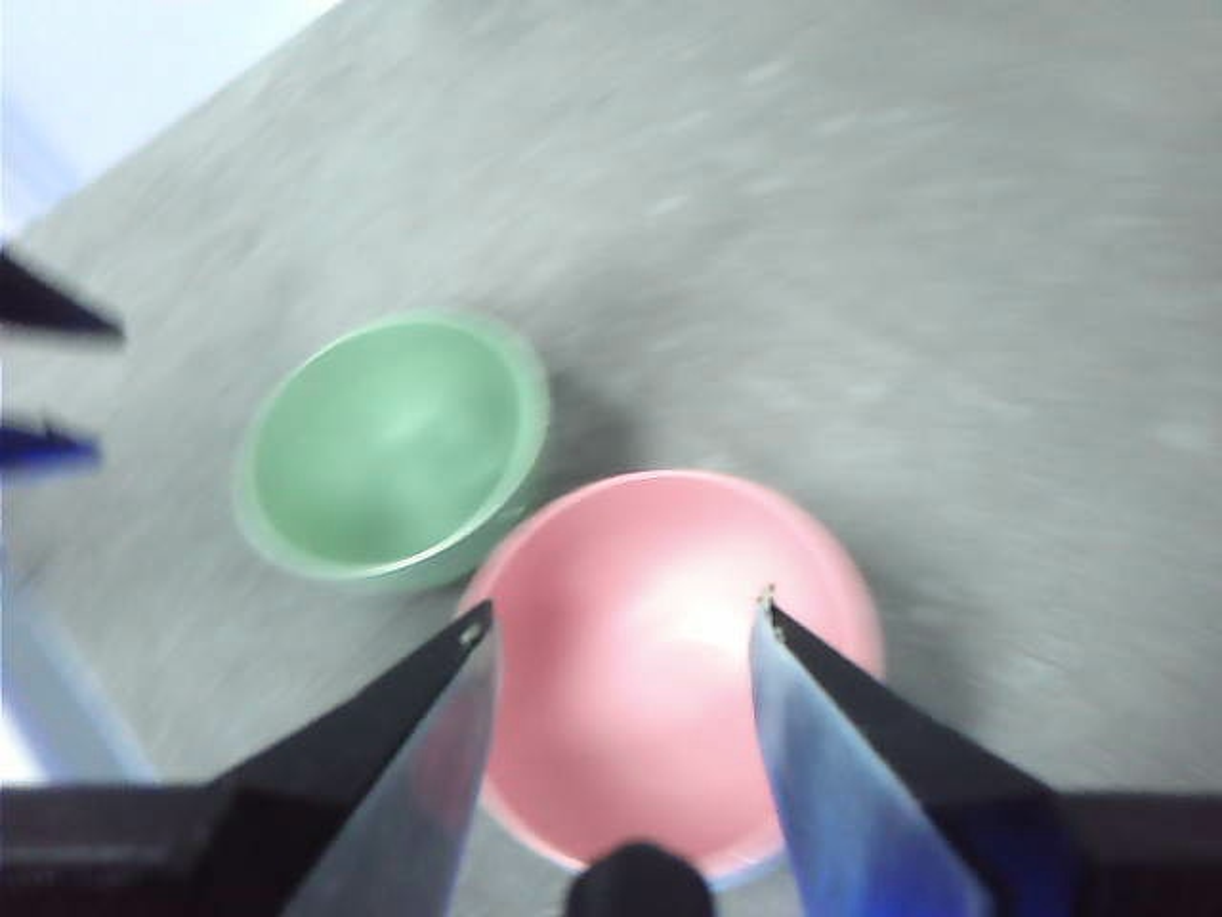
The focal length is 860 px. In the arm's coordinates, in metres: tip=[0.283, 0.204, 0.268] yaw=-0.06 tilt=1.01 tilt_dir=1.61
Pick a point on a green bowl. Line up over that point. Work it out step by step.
Green bowl: at (388, 463)
Going straight down, the gripper lands at: (701, 854)
Error right in the picture ≈ -0.170 m
Error up in the picture ≈ 0.220 m
Picture right, in the arm's axes = (cos(yaw), sin(yaw)) = (cos(-0.06), sin(-0.06)) = (0.998, -0.060)
Picture up, in the arm's axes = (-sin(yaw), cos(yaw)) = (0.060, 0.998)
Move = error right × picture right + error up × picture up = -0.170 × (0.998, -0.060) + 0.220 × (0.060, 0.998) = (-0.156, 0.230) m
New position = tip + move = (0.283, 0.204) + (-0.156, 0.230) = (0.127, 0.434) m
Length of the move = √((-0.156)² + 0.230²) = 0.278 m
Lined up before moving (within 0.02 m)? 0.278 ≥ 0.02, so no
